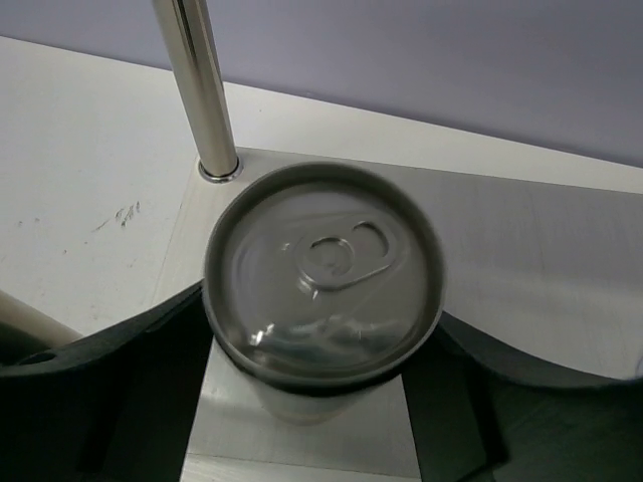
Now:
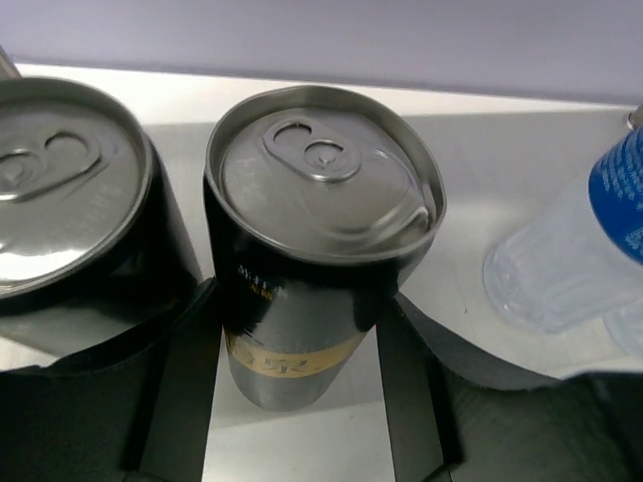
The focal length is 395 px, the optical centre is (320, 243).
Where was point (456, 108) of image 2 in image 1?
[610, 178]
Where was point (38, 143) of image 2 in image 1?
[346, 231]
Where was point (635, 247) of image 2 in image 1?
out of view
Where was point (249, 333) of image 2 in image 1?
hidden
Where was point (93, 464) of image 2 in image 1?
on the gripper
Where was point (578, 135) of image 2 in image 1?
out of view
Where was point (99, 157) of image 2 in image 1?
[395, 252]
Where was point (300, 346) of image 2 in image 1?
hidden
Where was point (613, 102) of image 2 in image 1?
out of view
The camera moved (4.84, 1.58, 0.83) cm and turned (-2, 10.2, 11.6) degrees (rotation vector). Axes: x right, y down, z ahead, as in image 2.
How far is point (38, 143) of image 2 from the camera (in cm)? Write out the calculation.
Match in image 1: (346, 231)
Lens distortion: small
With the camera's turn undone = (346, 231) rotated by (2, -10.2, -11.6) degrees = (272, 219)
Shift in x = 272 - 38 = 234 px
Pixels from centre = 272 - 320 = -48 px
Depth = (focal length * move right - pixels from centre * move ahead) / shift = (395 * 4.84 - (-48) * 0.83) / 234 = (1911.8 - (-39.84)) / 234 = 1951.64 / 234 = 8.3 cm
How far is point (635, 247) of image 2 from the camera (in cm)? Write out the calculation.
Match in image 1: out of view, so can't triangulate
Depth by eye: about 15.0 cm
